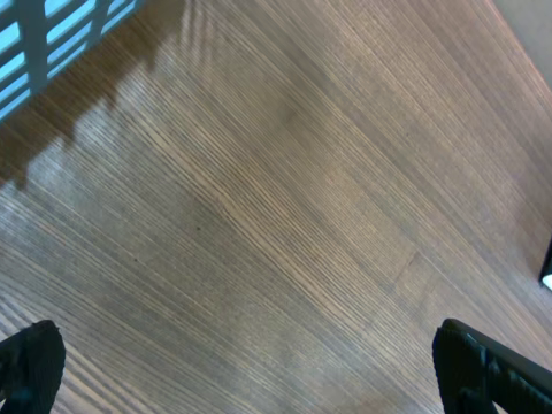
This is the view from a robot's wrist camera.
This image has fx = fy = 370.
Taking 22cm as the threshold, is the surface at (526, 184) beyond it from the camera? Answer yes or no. Yes
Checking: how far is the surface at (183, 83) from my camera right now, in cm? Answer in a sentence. The camera is 25.6cm from the surface at (183, 83).
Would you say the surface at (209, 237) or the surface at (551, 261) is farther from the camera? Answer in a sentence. The surface at (551, 261) is the more distant one.
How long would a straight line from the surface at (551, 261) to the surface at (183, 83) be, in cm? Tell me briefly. Roughly 41.7cm in a straight line.
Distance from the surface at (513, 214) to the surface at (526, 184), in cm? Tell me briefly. approx 4.1cm
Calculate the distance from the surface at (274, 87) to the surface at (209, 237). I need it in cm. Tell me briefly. Approximately 12.5cm.
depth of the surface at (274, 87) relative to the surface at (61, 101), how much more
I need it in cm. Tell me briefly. Estimated 6.8cm.
